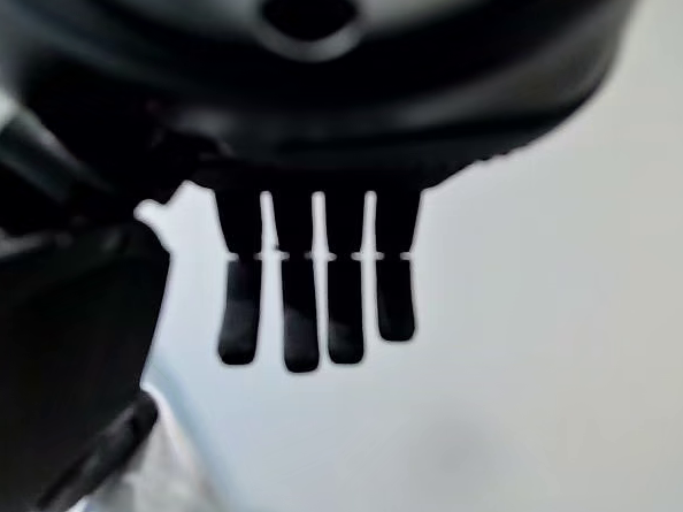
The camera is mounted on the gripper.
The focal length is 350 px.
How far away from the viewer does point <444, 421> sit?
Point <444, 421> sits about 35.6 cm away.
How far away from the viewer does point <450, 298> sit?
Point <450, 298> sits about 40.6 cm away.
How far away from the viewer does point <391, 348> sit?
Point <391, 348> sits about 39.7 cm away.
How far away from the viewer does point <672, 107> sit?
Point <672, 107> sits about 44.5 cm away.
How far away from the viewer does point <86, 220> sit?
Point <86, 220> sits about 6.9 cm away.
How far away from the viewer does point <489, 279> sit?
Point <489, 279> sits about 40.8 cm away.
